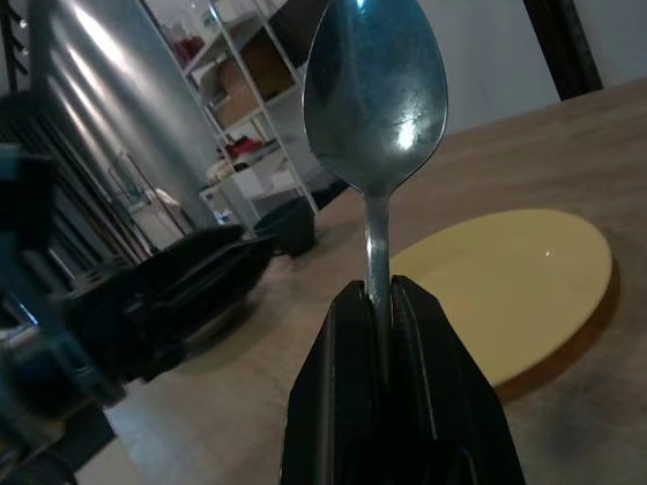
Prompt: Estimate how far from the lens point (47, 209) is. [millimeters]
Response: Around 208mm

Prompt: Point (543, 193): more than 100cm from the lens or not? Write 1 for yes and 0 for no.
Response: 0

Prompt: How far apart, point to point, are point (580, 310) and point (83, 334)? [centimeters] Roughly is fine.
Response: Around 25cm

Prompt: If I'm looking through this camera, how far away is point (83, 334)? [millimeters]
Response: Around 206mm

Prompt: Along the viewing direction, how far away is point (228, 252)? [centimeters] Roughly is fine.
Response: Around 23cm

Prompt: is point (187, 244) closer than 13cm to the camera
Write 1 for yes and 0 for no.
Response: 0

